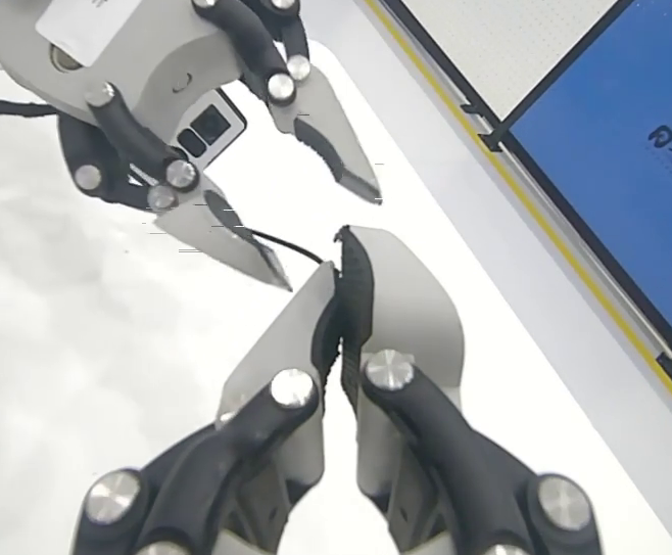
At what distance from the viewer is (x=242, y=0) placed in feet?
0.507

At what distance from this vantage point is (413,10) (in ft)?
8.833

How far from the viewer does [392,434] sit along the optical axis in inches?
3.14

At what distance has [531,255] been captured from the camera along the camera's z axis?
1.997 m

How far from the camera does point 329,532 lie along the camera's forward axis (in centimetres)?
28.3

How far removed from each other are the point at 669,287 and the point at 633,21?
1.184 m

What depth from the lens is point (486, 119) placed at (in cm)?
250.4

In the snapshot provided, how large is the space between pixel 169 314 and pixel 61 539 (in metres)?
0.135

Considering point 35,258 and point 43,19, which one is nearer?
point 43,19

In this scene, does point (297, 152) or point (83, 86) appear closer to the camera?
point (83, 86)

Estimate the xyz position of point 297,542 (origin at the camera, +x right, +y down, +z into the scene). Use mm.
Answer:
(-19, 154, 271)

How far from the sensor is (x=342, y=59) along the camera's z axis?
7.085 feet

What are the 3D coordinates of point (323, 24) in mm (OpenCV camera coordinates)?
(-36, -1270, 2263)

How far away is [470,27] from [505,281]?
1.540 metres

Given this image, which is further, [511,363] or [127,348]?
[511,363]

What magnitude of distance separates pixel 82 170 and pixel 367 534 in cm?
26.5

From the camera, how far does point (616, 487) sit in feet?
1.417

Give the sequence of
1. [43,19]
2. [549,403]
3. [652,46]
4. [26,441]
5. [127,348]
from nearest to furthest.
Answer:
[43,19], [26,441], [127,348], [549,403], [652,46]

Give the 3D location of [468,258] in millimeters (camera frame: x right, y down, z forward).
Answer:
(164, -25, 539)

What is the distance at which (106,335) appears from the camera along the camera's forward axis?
0.281 meters

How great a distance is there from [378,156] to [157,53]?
453 mm

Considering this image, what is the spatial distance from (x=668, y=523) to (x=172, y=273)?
72.71 inches

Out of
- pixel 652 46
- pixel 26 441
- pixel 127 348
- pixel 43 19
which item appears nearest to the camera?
pixel 43 19
